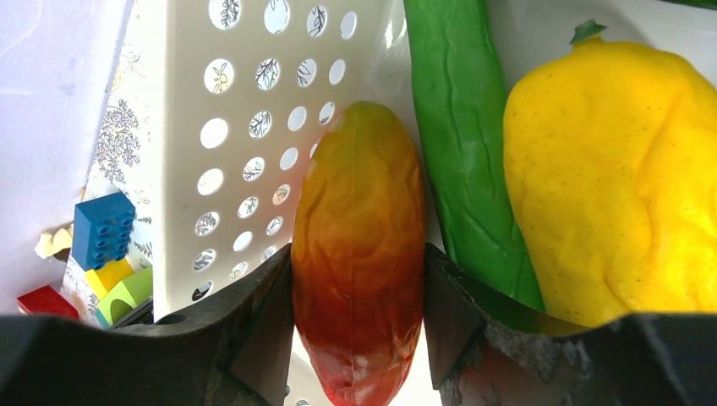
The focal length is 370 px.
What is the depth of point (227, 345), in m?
0.071
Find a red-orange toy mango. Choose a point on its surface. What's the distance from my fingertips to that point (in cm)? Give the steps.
Where the fingertips would meet: pixel (360, 252), depth ≈ 14.9 cm
Red-orange toy mango: pixel (359, 232), depth ≈ 11.0 cm
Forward = object depth − fingertip depth = 11.0 − 14.9 = -3.9 cm
Right of the fingertips ≈ 0.0 cm
Down from the fingertips ≈ -1.1 cm
Distance = √(forward² + right² + down²) = √((-3.9)² + 0.0² + (-1.1)²) = 4.1 cm
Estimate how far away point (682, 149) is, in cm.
6.9
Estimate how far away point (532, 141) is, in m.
0.079
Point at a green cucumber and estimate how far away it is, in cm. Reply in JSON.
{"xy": [459, 84], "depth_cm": 10.6}
